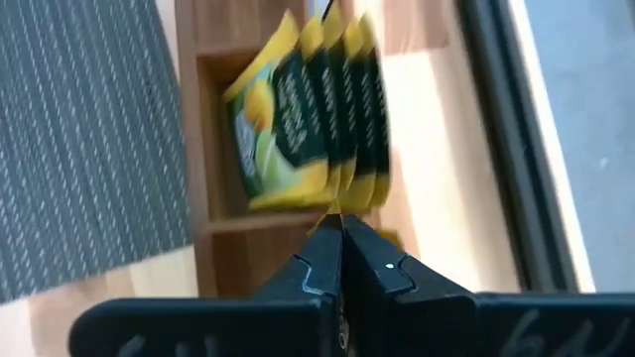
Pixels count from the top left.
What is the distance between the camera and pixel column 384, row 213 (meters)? Maybe 0.187 meters.
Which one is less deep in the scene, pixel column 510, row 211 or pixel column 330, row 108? Pixel column 330, row 108 is closer.
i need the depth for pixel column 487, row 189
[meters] Its depth is about 0.189 meters.
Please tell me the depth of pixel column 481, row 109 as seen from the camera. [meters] It's 0.191 meters away.
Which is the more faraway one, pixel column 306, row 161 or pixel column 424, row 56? Pixel column 424, row 56, by depth.
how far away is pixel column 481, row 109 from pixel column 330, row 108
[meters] Estimated: 0.116 meters.
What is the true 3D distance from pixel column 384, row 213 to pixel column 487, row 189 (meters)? roughly 0.063 meters
